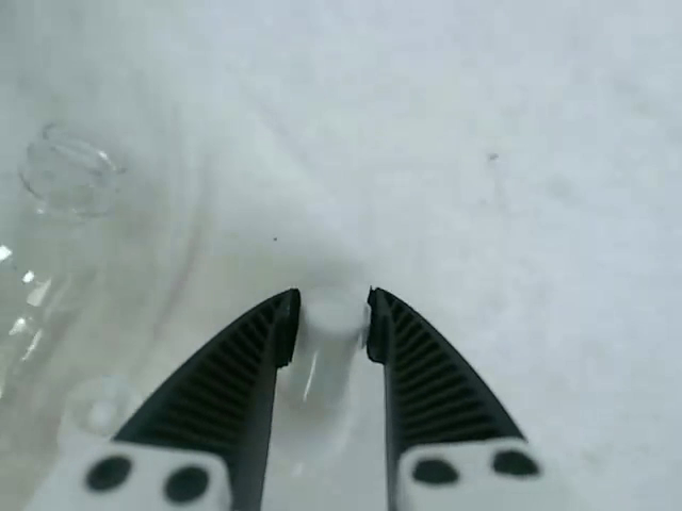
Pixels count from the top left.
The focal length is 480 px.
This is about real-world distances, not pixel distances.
How far apart, point to point, are the point at 198,205 and the point at 503,150?

87 mm

What's the z-distance of the point at 98,87 from the camera?

126 mm

What distance is there between the point at 29,225 and the point at 22,98?

37 mm

